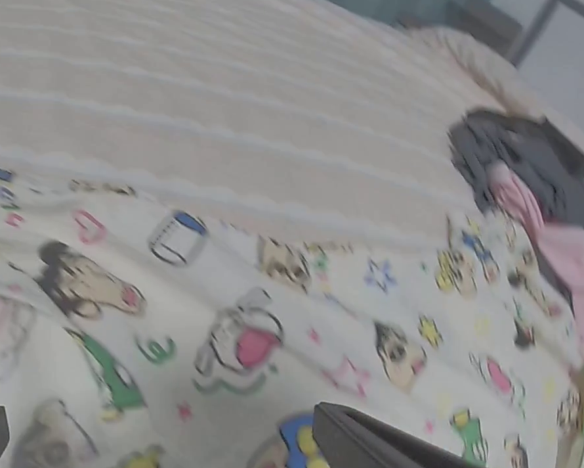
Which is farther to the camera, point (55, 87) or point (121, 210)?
point (55, 87)

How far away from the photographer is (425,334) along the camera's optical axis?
231mm

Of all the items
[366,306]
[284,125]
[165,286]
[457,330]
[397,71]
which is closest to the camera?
[165,286]

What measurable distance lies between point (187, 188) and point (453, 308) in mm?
210

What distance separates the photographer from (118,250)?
164 mm

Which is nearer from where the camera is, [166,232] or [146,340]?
[146,340]

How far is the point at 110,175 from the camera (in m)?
0.20

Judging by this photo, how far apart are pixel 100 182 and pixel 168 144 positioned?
6.7cm

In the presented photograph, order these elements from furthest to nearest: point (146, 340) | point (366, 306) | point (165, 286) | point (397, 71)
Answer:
1. point (397, 71)
2. point (366, 306)
3. point (165, 286)
4. point (146, 340)

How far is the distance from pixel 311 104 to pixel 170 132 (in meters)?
0.19

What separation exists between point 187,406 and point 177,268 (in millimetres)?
68

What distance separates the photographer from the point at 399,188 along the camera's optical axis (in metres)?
0.34

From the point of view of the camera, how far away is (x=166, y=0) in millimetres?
472

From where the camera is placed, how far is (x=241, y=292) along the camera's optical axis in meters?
0.17

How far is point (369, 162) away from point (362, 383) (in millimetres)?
228

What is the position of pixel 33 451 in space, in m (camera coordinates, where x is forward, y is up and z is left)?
(0.091, -0.089, 0.093)

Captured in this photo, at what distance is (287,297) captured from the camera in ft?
0.57

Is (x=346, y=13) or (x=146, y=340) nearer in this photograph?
(x=146, y=340)

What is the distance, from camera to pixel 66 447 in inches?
3.89

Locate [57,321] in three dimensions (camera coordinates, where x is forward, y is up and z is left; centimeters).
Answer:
(12.7, -4.1, 10.5)

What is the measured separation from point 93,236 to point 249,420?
124 millimetres

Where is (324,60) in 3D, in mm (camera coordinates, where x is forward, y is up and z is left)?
(513, 261, -63)

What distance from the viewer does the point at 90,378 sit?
4.71 inches
